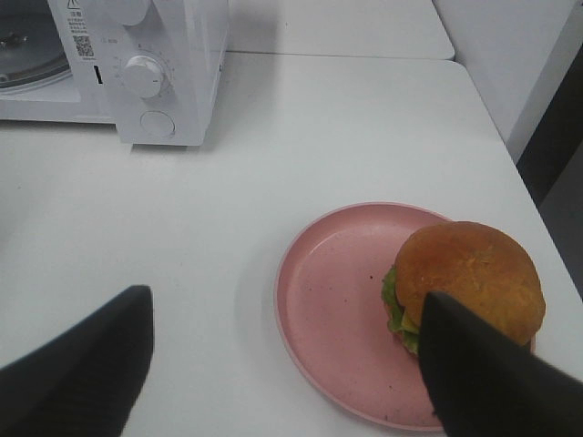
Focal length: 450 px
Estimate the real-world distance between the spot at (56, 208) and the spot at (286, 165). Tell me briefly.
About 23.5 centimeters apart.
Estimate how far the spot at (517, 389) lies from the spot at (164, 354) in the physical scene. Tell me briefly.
Roughly 31.1 centimeters.
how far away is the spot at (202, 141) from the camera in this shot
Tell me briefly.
About 48.5 centimeters from the camera.
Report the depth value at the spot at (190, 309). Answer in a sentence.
It's 37.7 centimeters away.
